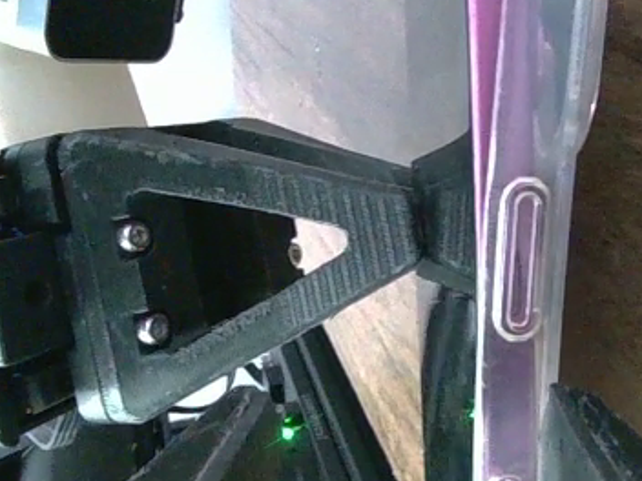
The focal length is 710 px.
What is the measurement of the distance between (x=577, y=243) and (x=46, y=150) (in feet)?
0.368

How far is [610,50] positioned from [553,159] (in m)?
0.035

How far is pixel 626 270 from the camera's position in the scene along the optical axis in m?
0.116

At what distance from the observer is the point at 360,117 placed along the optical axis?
247mm

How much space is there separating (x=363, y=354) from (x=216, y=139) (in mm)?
124

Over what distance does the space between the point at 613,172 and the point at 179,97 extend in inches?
20.06

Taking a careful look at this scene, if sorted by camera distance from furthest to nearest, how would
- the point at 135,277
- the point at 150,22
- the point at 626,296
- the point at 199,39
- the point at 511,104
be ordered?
the point at 199,39
the point at 150,22
the point at 135,277
the point at 626,296
the point at 511,104

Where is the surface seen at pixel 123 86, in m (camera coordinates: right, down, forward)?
(-0.055, -0.044, 0.203)

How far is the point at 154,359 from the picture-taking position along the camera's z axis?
158mm

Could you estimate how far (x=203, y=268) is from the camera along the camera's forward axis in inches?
6.93

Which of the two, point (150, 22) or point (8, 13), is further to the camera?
point (150, 22)

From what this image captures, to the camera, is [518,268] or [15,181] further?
[15,181]

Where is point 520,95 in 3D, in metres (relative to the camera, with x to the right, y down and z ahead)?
(0.025, -0.018, 0.086)

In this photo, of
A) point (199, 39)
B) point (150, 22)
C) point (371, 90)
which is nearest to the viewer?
point (150, 22)

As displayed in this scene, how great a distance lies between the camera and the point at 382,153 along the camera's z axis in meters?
0.231

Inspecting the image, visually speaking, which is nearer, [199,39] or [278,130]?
[278,130]

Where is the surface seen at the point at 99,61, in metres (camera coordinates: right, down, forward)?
(-0.055, -0.045, 0.181)

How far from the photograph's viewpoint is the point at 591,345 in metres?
0.131

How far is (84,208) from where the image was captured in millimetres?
156

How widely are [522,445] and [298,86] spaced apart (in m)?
0.258

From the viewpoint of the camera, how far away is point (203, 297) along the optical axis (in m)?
0.176

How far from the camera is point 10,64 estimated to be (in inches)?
7.12
